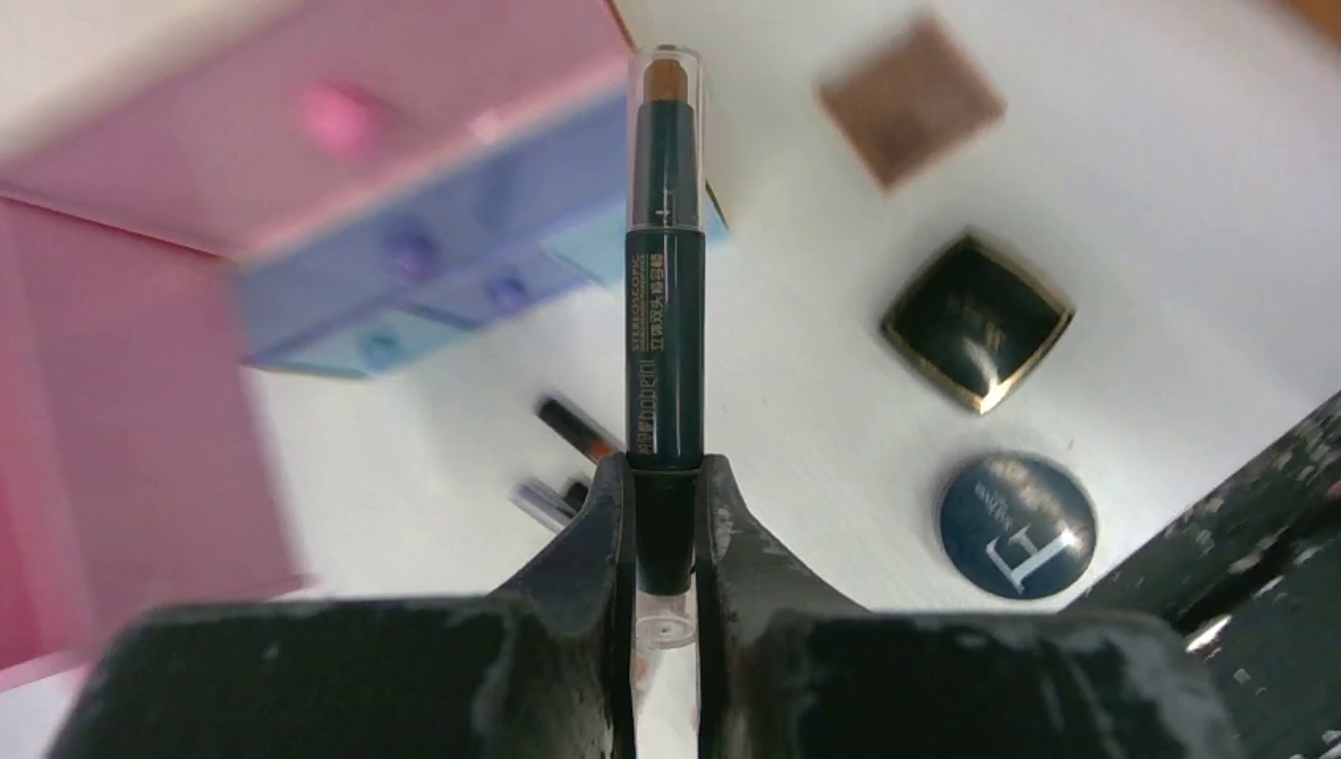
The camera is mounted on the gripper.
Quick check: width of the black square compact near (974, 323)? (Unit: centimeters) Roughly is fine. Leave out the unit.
6
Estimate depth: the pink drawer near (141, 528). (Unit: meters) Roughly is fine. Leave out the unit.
0.17
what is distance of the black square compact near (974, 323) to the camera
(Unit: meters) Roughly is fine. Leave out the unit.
0.31
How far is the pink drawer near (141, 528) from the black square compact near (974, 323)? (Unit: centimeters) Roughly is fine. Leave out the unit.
31
